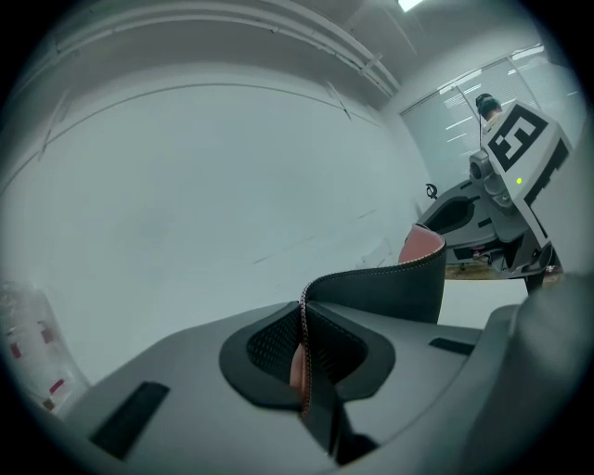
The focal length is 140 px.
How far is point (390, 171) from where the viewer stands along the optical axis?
4.137ft

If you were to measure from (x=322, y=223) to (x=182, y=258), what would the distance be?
602 mm

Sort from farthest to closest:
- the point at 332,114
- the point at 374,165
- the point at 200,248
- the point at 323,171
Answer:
the point at 374,165
the point at 332,114
the point at 323,171
the point at 200,248

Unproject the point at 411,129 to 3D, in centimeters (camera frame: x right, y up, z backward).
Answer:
(167.0, 158.2, -142.9)

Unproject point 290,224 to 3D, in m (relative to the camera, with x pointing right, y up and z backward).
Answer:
(-0.033, 0.048, -0.600)

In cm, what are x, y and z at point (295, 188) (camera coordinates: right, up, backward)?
(-1.4, 22.3, -64.0)

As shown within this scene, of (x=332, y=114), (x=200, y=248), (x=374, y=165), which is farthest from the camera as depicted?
(x=374, y=165)

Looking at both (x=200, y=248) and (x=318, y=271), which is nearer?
(x=200, y=248)

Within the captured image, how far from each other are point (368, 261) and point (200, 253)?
0.809m

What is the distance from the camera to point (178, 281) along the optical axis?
14.19 inches

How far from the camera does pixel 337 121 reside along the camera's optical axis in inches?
37.29

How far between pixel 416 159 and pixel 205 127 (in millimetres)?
2520

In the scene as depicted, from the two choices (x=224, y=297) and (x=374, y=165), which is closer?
(x=224, y=297)

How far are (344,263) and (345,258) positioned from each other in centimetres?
2.6

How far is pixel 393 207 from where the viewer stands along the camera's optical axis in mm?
1141

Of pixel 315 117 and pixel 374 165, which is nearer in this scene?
pixel 315 117

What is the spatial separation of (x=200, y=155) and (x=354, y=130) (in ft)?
4.120

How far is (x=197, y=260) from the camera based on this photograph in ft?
1.322

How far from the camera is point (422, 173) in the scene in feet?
5.180

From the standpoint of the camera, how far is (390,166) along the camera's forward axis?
1291 millimetres

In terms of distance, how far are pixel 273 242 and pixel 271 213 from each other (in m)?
0.119

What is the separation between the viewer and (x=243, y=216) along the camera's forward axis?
505 mm

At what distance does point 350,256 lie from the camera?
0.749m
